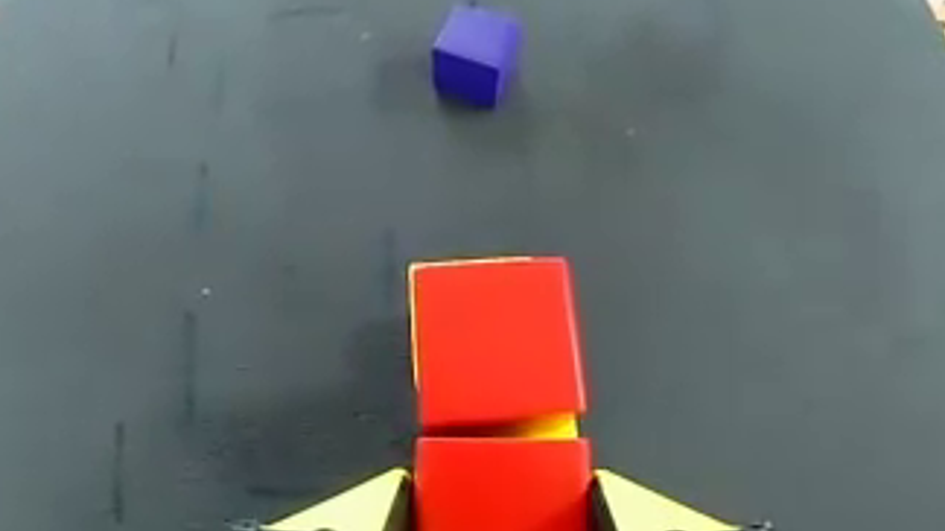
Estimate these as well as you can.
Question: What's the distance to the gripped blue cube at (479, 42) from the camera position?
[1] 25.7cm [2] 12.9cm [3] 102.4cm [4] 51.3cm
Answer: 1

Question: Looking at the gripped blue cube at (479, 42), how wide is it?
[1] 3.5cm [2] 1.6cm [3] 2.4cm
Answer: 1

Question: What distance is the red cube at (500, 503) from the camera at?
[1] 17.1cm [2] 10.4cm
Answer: 2

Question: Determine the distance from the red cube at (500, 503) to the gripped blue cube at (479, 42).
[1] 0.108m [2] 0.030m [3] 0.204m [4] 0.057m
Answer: 3

